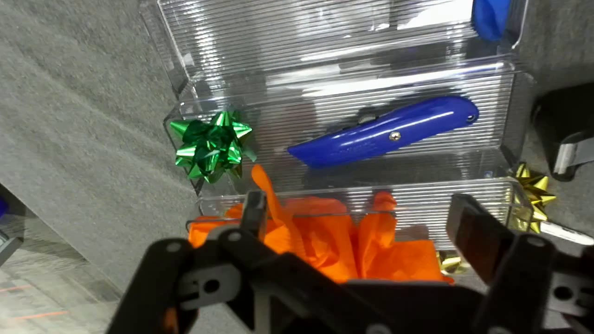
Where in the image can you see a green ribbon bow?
211,150
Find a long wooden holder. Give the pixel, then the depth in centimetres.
not visible
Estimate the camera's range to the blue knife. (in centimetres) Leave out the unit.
24.8
